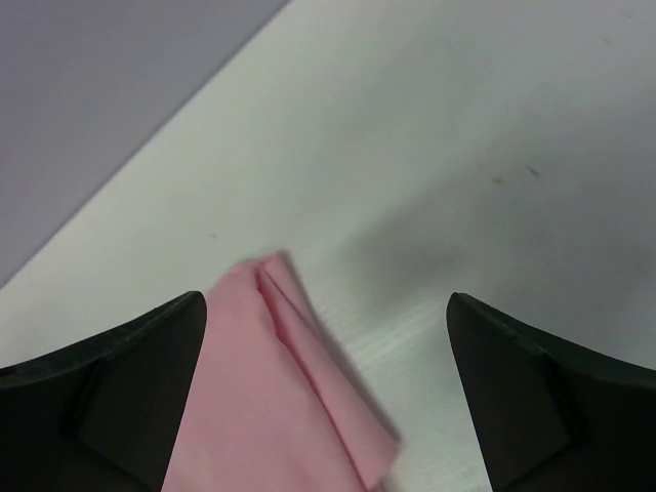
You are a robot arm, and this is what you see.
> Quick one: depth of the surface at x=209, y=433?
Roughly 27.0 cm.
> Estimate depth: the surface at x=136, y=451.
Close to 9.8 cm.
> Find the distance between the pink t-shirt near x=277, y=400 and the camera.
Depth: 24.9 cm.
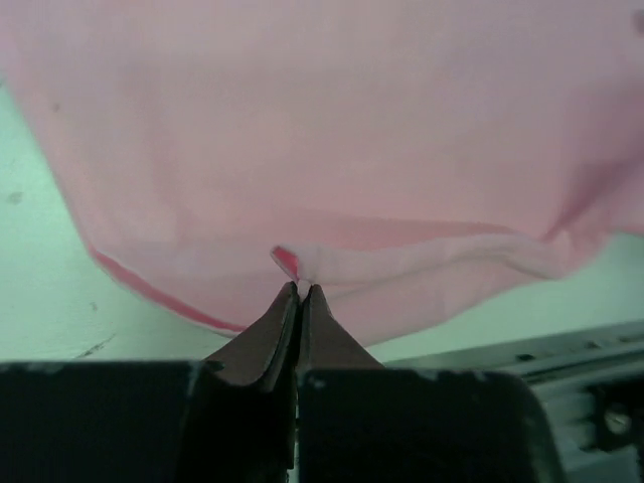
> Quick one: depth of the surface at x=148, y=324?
Roughly 25.6 cm.
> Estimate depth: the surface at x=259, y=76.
Close to 26.6 cm.
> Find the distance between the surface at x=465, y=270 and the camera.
Depth: 31.7 cm.
